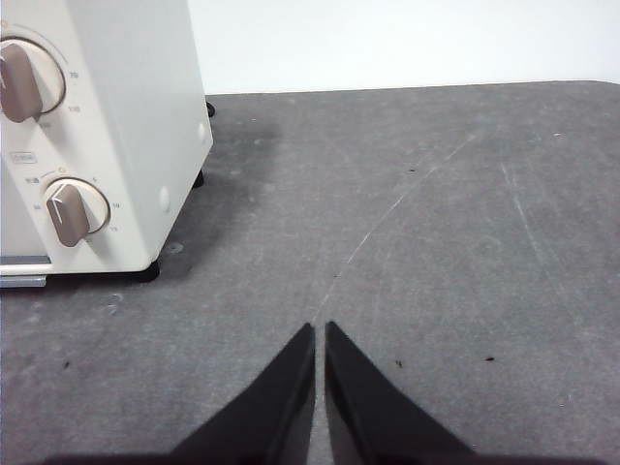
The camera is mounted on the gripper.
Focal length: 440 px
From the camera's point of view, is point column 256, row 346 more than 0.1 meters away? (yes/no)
Yes.

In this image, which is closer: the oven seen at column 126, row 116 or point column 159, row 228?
The oven seen at column 126, row 116.

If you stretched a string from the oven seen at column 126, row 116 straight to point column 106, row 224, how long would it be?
About 0.07 meters.

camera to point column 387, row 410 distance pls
About 0.08 meters.

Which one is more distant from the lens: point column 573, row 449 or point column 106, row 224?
Point column 106, row 224.

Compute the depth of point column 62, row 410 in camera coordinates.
About 0.23 meters.

